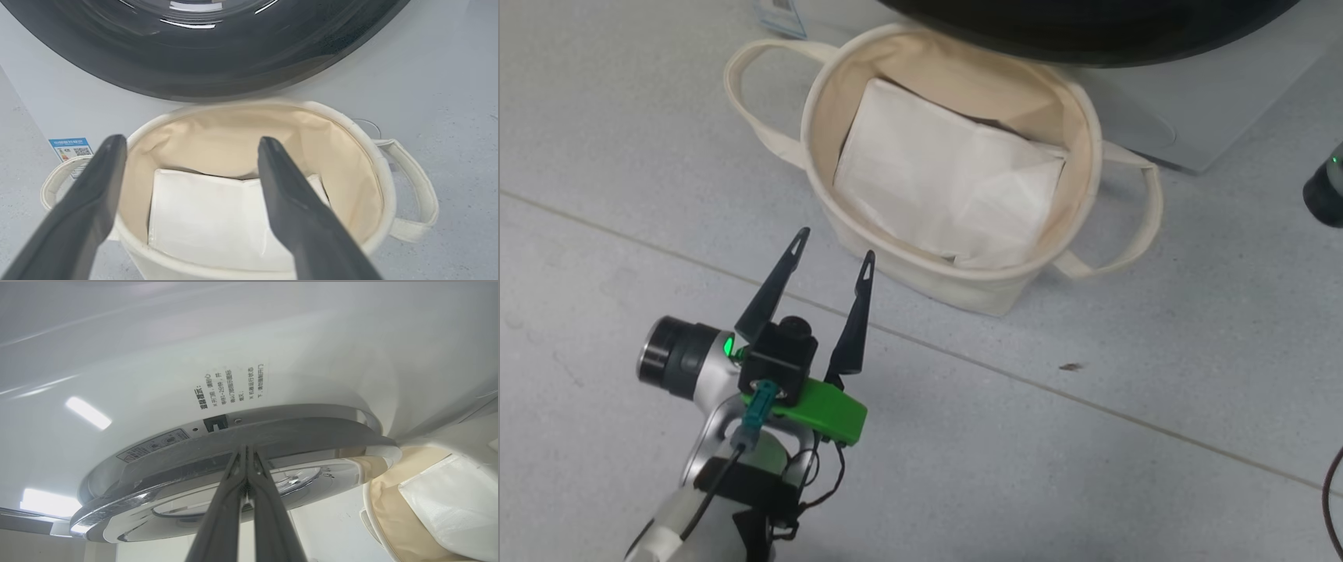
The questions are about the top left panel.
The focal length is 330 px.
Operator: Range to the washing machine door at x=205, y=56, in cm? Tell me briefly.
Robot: 38 cm or so.
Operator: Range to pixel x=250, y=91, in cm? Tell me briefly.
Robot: 42 cm or so.
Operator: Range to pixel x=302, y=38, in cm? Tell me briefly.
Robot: 37 cm or so.
